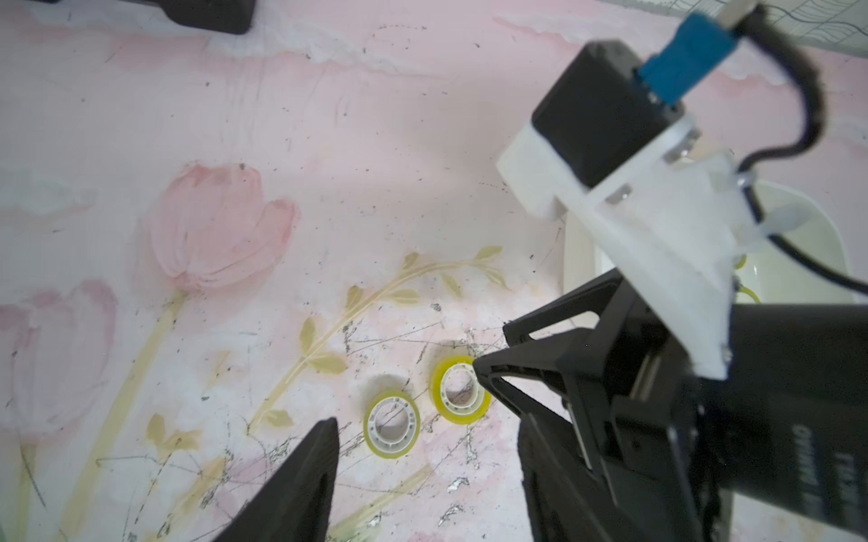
(1) The gripper needs to line up with the yellow roll at (468, 413); what side-to-side move does that take in metres? Roughly is fine.
Solution: Right: 0.03 meters
(2) What's the along-axis gap between the gripper tips and the yellow roll at (468, 413) in metres? Roughly is fine.
Solution: 0.10 meters
